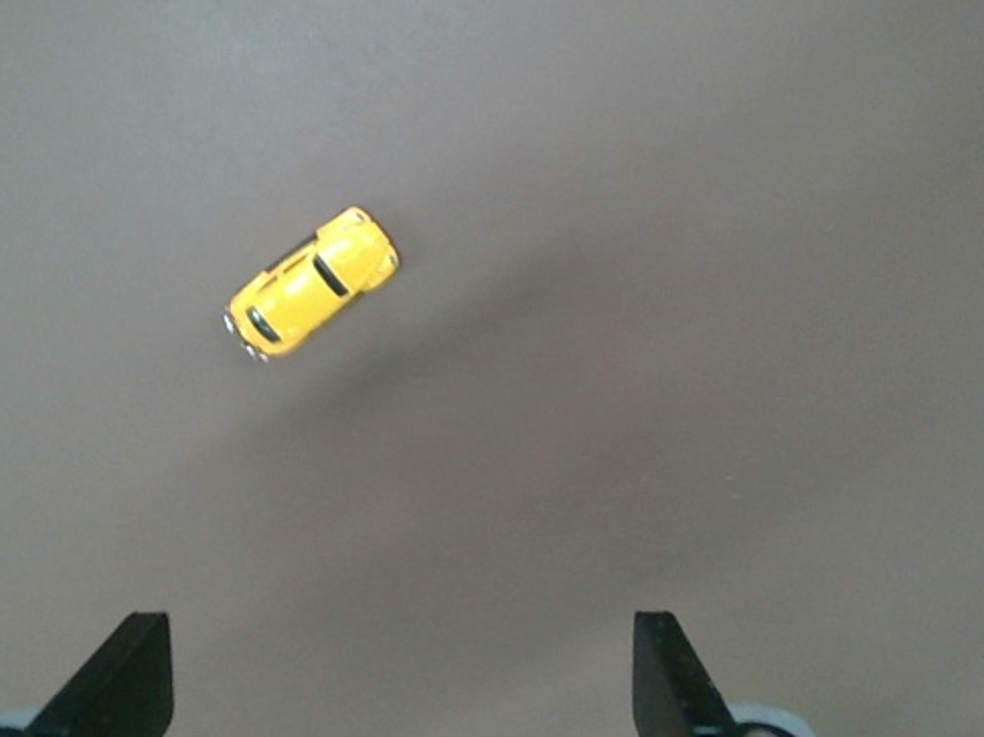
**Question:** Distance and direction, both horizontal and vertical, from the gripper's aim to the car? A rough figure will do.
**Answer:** 73 millimeters to the left and 63 millimeters up to line up with the car.

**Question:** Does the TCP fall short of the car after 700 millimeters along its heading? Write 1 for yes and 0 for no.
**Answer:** 0

